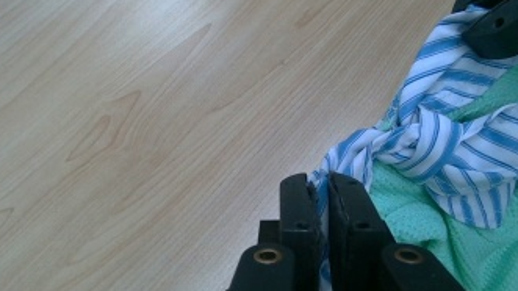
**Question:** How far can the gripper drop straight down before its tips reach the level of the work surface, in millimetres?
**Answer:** 71

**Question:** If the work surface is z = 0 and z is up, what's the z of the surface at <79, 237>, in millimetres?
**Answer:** 0

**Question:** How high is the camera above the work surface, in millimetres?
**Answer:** 179

